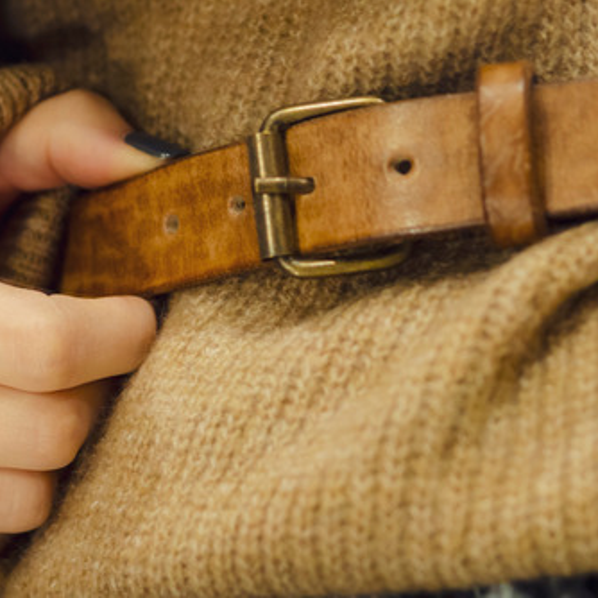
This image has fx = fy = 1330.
the metal belt buckle distance from lens: 12.4 inches
sensor-to-belt keeper loop distance: 11.4 inches
sensor-to-brown leather belt located at column 427, row 174 distance: 11.9 inches
measured depth of the point at column 104, row 409: 14.2 inches
